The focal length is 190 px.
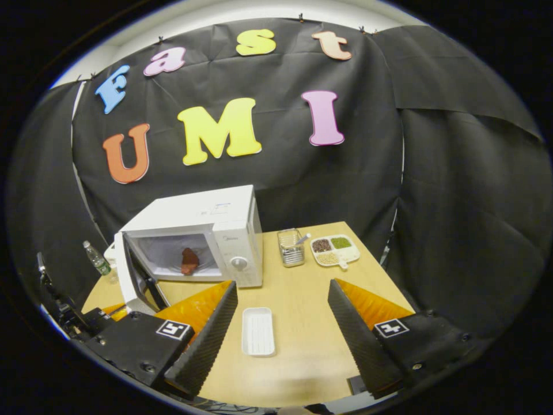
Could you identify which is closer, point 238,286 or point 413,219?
point 238,286

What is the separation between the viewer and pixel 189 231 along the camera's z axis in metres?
0.409

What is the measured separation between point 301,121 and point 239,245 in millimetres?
632

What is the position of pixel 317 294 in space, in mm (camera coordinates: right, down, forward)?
(108, 261, 427)

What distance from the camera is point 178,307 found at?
87mm

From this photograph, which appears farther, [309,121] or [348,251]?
[309,121]

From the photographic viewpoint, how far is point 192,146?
28.39 inches

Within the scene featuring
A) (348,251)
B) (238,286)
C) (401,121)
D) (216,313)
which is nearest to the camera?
(216,313)

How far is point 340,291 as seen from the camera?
11.1cm

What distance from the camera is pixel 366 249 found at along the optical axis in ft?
1.853

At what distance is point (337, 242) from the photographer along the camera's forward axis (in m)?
0.622

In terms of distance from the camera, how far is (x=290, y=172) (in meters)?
0.793

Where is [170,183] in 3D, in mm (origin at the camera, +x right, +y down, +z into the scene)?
(-496, -133, 755)

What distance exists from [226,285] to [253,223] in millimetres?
362

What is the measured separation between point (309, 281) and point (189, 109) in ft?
2.983

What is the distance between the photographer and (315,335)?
12.04 inches

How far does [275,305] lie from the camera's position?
1.334 ft

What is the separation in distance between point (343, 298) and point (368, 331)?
40 millimetres

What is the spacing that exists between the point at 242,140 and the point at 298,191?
359 mm

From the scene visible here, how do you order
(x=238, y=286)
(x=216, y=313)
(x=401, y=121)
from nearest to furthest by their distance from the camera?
(x=216, y=313) → (x=238, y=286) → (x=401, y=121)

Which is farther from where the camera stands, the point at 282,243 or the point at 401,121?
the point at 401,121

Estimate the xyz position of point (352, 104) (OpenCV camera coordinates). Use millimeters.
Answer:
(348, -540, 669)

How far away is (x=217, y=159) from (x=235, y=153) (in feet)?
0.284
